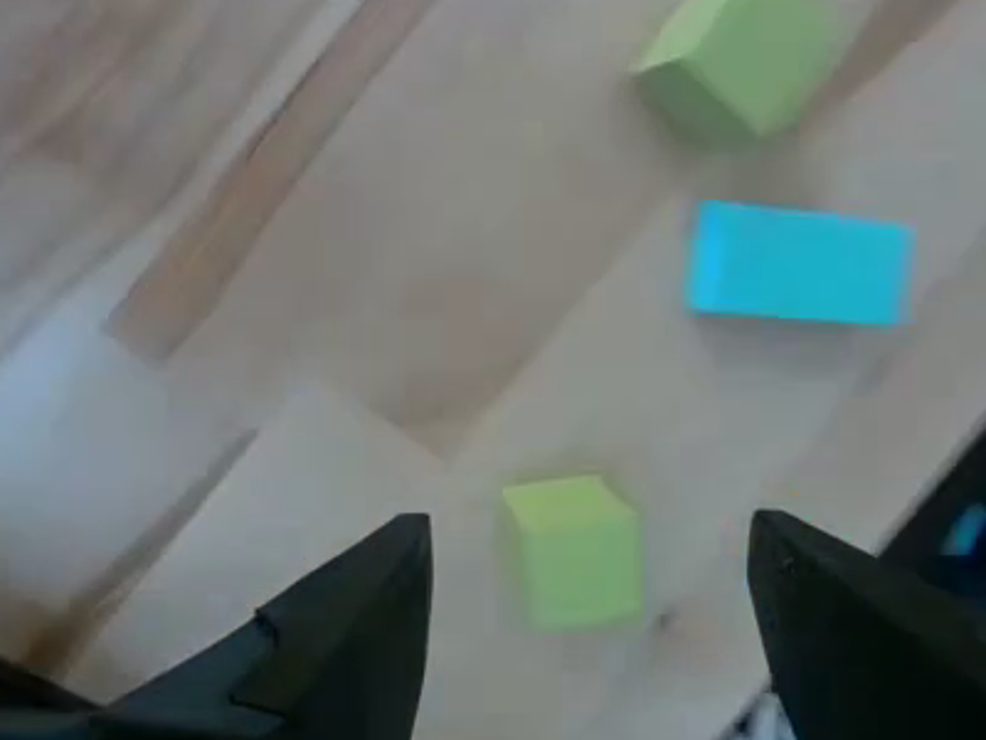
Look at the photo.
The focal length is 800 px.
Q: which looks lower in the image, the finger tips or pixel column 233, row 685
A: Pixel column 233, row 685 is lower in the image.
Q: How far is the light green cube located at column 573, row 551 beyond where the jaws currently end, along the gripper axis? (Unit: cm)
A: The along-axis distance from the fingertips to the light green cube located at column 573, row 551 works out to 8.3 cm.
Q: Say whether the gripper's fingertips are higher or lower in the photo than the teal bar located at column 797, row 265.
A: In the photo, the gripper's fingertips appear lower than the teal bar located at column 797, row 265.
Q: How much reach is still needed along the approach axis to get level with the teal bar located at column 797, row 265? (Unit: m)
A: To be level with the teal bar located at column 797, row 265, the gripper must still advance 0.118 m.
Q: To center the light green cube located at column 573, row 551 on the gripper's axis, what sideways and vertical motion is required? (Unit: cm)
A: In gripper coordinates, pointing the fingers straight at the light green cube located at column 573, row 551 calls for a shift of 0.1 cm to the right and 4.7 cm down.
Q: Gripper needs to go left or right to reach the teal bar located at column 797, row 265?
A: The lateral correction needed for the teal bar located at column 797, row 265 is to the right.
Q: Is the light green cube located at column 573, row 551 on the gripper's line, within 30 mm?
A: No
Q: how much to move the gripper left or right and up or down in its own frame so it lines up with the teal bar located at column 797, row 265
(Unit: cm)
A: In the gripper's own frame, pointing the fingers straight at the teal bar located at column 797, row 265 calls for a shift of 6.2 cm to the right and 2.0 cm up.
